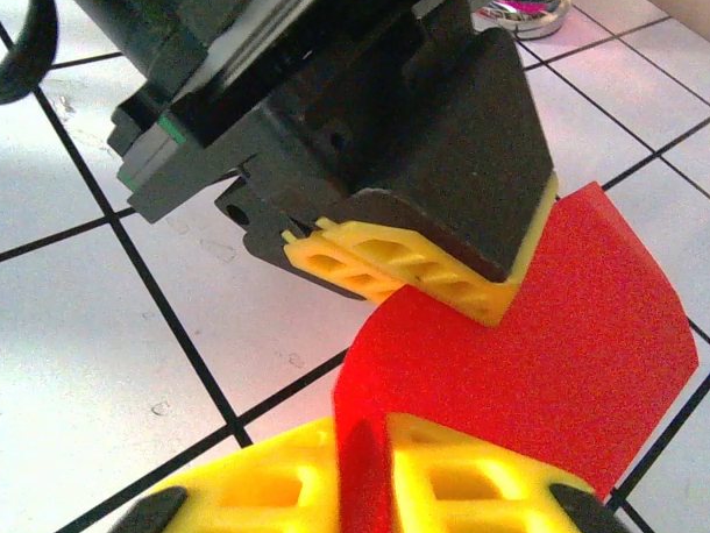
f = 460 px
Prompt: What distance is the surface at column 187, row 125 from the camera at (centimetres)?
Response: 7.9 centimetres

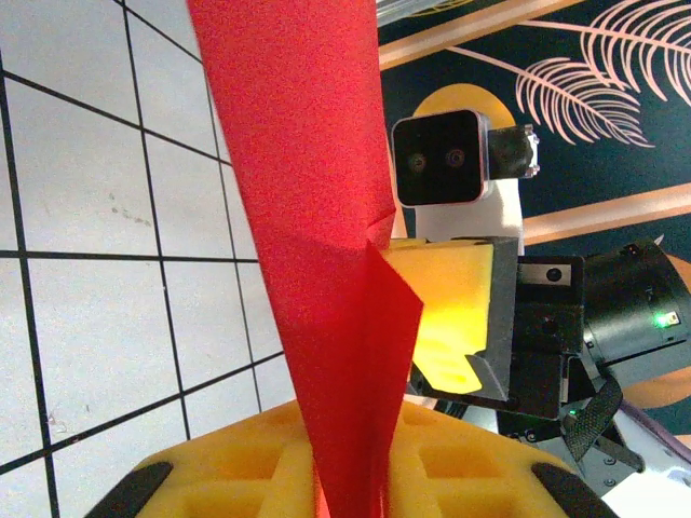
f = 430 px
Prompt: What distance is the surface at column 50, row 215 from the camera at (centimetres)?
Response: 23.8 centimetres

